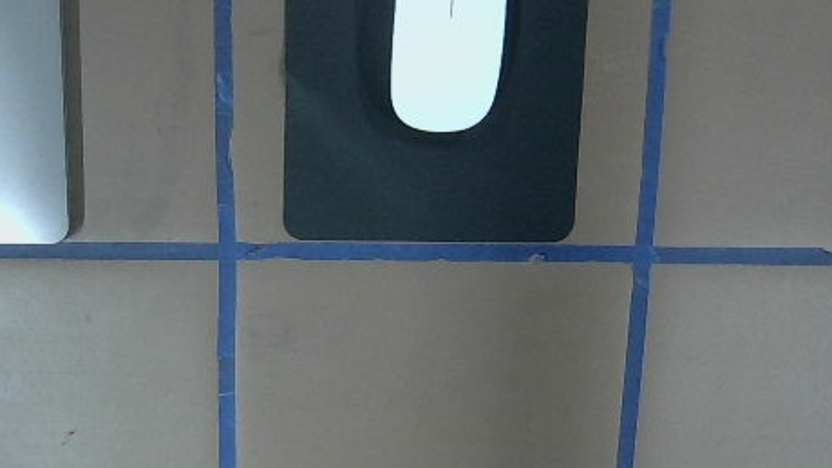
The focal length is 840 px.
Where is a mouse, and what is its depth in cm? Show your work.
Position in the image: (449, 18)
Edges: (395, 18), (505, 25)
Apparent size = sqrt((505 - 395)^2 + (25 - 18)^2) = 110 px
Actual size ≈ 5.8 cm
Distance = focal length * actual size / apparent size = 840 * 5.8 / 110 = 44.3 cm
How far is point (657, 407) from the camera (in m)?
0.499
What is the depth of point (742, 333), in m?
0.491
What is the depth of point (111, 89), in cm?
46.8
